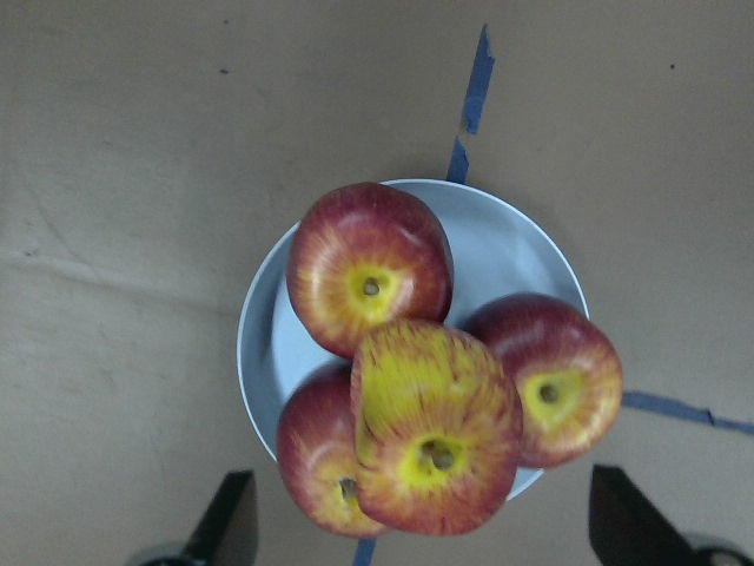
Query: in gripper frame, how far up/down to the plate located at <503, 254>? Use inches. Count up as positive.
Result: 2.3
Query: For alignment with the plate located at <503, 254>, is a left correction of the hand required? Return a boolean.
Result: false
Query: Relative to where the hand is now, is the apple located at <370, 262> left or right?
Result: left
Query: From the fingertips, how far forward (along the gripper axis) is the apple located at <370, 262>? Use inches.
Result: 2.7
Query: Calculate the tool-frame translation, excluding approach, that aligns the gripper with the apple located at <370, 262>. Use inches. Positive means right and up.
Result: -0.6, 2.3
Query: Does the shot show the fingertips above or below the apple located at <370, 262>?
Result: below
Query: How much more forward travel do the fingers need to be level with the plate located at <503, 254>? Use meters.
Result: 0.135
